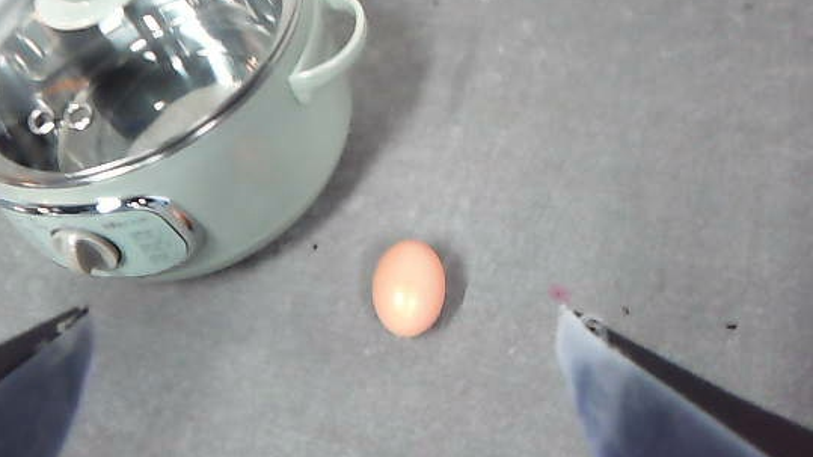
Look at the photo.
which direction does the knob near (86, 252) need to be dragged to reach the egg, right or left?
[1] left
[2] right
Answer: [2]
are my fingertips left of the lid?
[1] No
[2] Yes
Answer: [1]
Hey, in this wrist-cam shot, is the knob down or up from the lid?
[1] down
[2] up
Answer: [1]
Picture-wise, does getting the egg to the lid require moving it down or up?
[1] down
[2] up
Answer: [2]
